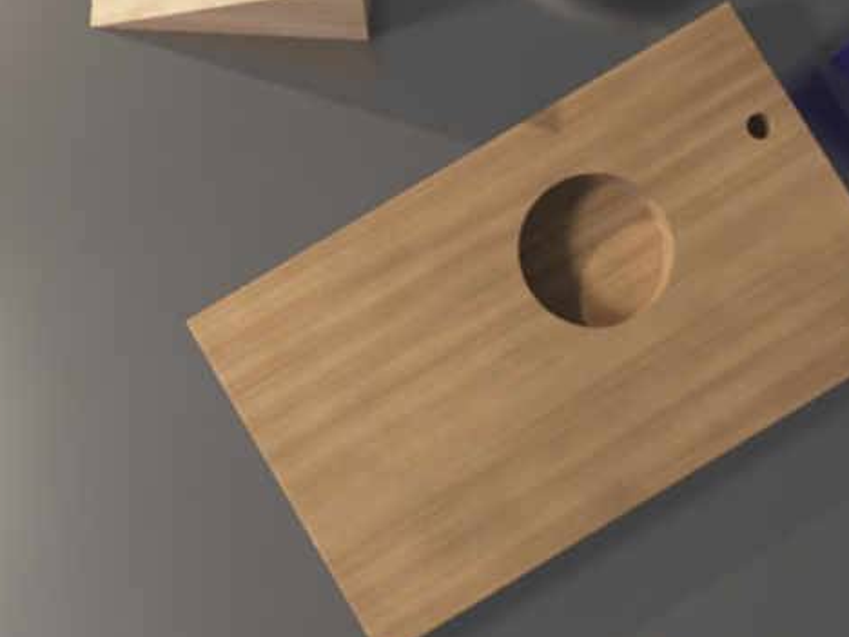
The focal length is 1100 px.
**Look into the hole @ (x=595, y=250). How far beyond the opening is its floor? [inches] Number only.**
0.5

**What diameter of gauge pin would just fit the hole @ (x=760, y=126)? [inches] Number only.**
0.3

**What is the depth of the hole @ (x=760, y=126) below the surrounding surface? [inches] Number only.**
0.3

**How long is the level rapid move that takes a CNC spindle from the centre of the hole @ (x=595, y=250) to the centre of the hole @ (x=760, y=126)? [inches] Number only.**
2.3

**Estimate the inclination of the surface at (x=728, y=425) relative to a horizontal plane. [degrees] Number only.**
0

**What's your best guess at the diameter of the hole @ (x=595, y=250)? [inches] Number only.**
1.7

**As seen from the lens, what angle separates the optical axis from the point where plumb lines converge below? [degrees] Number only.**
2

